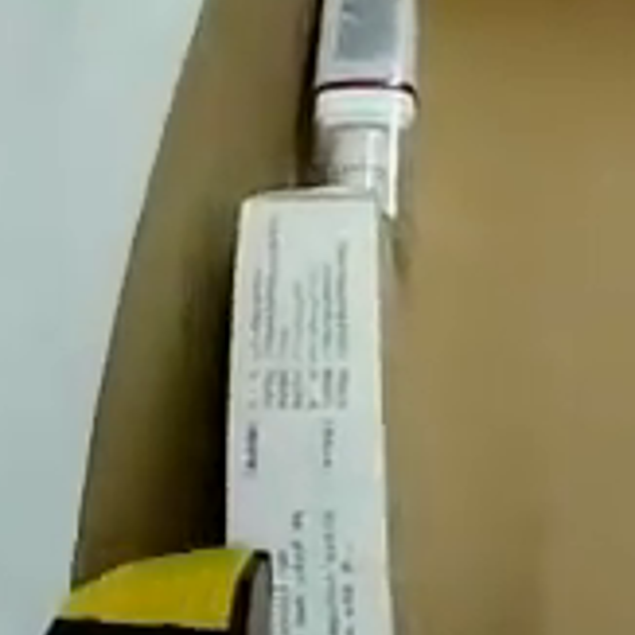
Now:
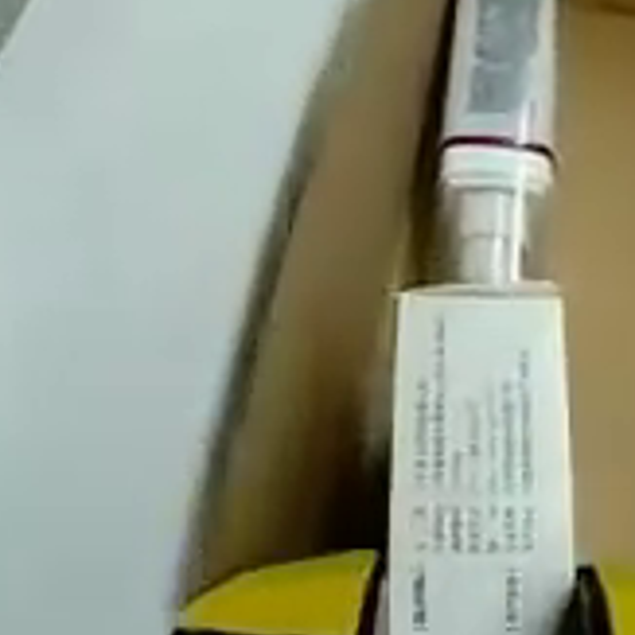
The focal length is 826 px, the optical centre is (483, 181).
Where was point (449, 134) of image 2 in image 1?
[321, 81]
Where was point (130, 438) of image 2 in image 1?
[58, 382]
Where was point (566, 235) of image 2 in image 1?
[434, 168]
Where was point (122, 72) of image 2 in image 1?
[40, 59]
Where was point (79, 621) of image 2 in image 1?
[22, 550]
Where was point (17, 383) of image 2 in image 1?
out of view
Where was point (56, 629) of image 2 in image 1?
[3, 559]
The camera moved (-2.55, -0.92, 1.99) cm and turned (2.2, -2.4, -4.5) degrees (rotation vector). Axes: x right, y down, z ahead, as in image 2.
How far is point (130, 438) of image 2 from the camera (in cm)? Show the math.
In image 1: (58, 382)
Lens distortion: too large to triangulate
Depth: about 18.0 cm
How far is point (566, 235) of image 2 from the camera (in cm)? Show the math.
In image 1: (434, 168)
Lens distortion: small
With the camera's turn undone = (434, 168) rotated by (-2.2, 2.4, 4.5) degrees = (469, 197)
Shift in x = 469 - 566 = -97 px
Pixels from centre = 469 - 483 = -14 px
Depth = (focal length * move right - pixels from centre * move ahead) / shift = (826 * (-2.55) - (-14) * 1.99) / (-97) = (-2106.3 - (-27.86)) / (-97) = -2078.44 / (-97) = 21.4 cm
